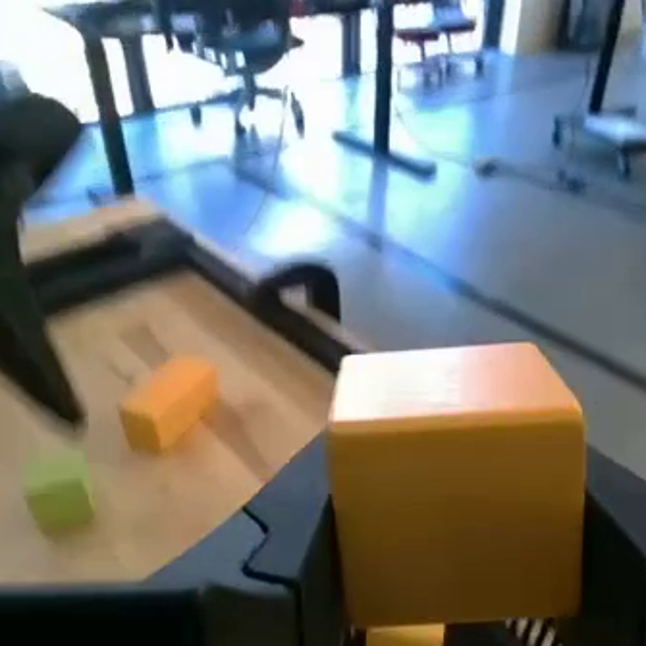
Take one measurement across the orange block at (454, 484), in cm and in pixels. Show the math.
Actual size ~ 3.1 cm
Edge pixels: (332, 491), (584, 478)
Size in the image = sqrt((584 - 332)**2 + (491 - 478)**2) = 252 px
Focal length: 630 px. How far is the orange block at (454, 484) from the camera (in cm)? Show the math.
Distance = focal length * actual size / size in the image = 630 * 3.1 / 252 = 7.8 cm
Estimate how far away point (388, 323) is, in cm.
209.4
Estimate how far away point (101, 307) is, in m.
0.518
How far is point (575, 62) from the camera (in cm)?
508.7
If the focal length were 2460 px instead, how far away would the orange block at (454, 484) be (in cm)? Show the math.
Distance = focal length * actual size / size in the image = 2460 * 3.1 / 252 = 30.3 cm
